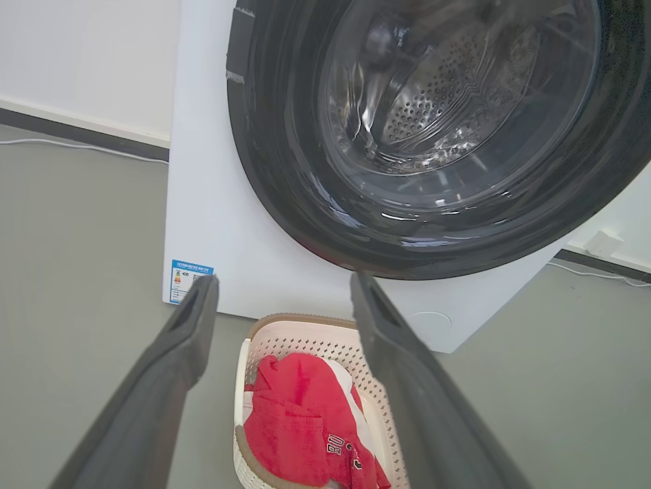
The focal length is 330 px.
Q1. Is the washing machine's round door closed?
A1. Yes, it's closed

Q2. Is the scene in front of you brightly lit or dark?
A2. Brightly lit

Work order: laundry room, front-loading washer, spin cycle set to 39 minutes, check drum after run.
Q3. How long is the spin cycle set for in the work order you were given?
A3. 39 minutes

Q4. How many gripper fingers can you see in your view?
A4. There are two gripper fingers in view.

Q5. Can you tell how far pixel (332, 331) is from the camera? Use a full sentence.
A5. Pixel (332, 331) has a depth from the camera of 62.3cm.

